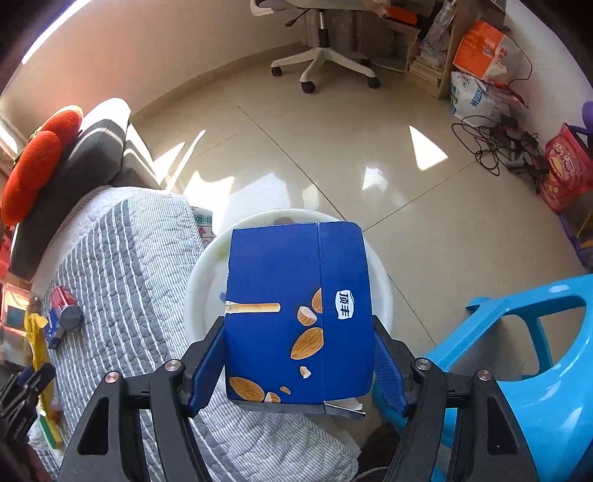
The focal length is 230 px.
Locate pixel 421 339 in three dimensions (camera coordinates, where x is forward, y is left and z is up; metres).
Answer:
(0.435, -0.278, -0.176)

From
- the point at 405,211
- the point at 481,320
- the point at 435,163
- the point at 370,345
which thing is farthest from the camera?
the point at 435,163

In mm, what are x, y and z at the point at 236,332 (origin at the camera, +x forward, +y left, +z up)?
(101, 29, -34)

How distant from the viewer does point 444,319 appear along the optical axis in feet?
1.453

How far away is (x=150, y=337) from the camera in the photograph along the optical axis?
227 mm

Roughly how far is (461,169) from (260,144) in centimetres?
71.0

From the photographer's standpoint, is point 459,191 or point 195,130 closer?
point 459,191

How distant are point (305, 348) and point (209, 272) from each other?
0.503 ft

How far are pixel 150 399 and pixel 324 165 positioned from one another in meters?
0.686

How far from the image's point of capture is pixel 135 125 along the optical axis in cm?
99.1

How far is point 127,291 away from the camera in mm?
253

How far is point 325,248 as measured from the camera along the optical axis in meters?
0.112

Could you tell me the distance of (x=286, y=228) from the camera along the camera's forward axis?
118 mm

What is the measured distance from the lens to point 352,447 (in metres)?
0.252

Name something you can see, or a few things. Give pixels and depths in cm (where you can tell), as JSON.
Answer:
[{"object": "blue plastic stool", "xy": [518, 353]}, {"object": "white trash bin", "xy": [202, 297], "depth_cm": 20.9}, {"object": "blue almond-snack box", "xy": [296, 311], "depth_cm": 10.2}, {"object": "office chair", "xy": [322, 44]}]

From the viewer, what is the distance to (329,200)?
59.1 cm

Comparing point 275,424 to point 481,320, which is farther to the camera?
point 481,320

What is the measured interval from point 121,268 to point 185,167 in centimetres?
60.6
